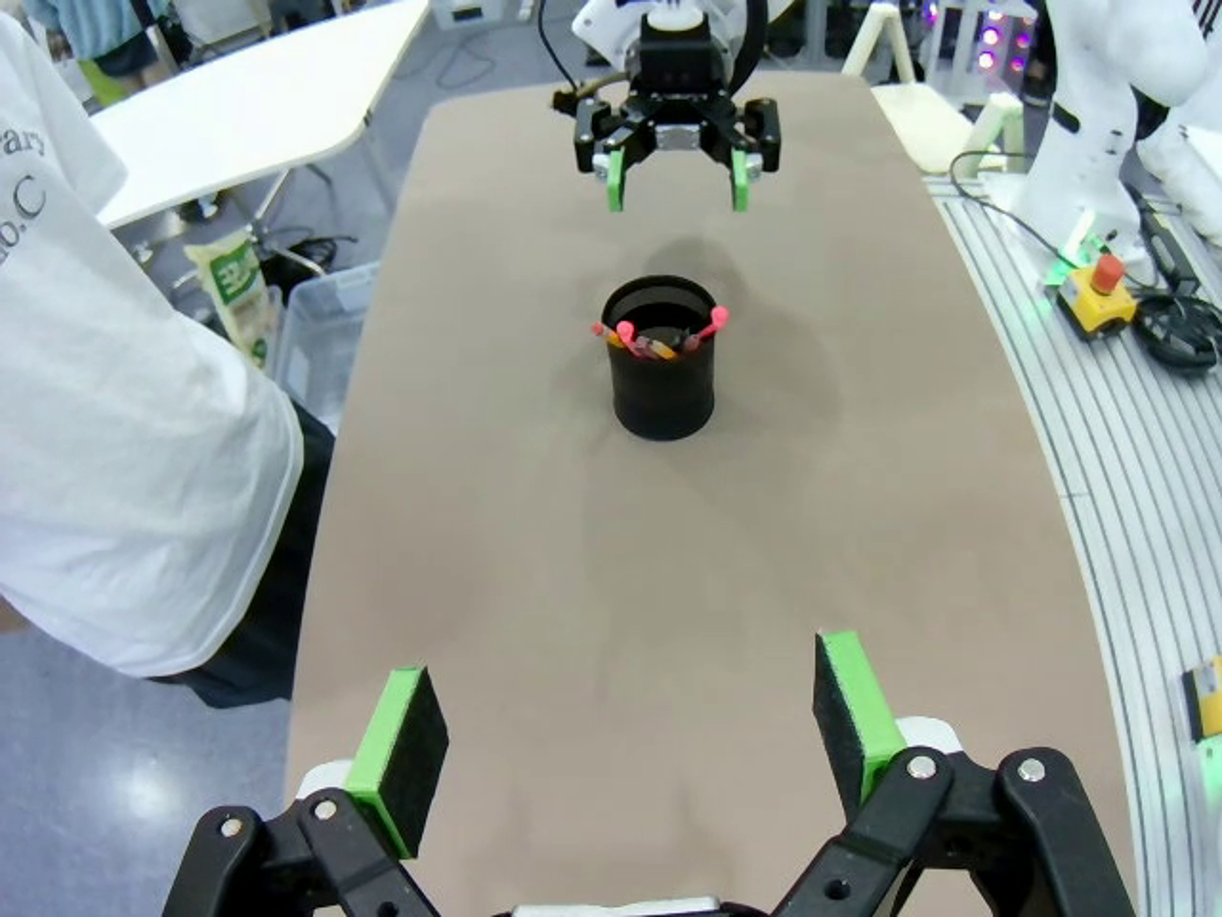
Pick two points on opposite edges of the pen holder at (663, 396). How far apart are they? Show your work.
Physical size ≈ 12.5 cm
Edges: (658, 276), (658, 440)
Apparent size = 440 - 276 = 164 px
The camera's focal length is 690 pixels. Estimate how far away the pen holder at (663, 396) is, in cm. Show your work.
Distance from the camera = focal length × physical size / apparent size = 690 × 12.5 / 164 = 52.6 cm
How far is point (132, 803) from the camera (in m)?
1.274
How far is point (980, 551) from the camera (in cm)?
46.9
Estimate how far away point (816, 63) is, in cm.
213.0
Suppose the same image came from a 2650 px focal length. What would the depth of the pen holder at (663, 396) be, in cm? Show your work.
Distance from the camera = focal length × physical size / apparent size = 2650 × 12.5 / 164 = 202.0 cm
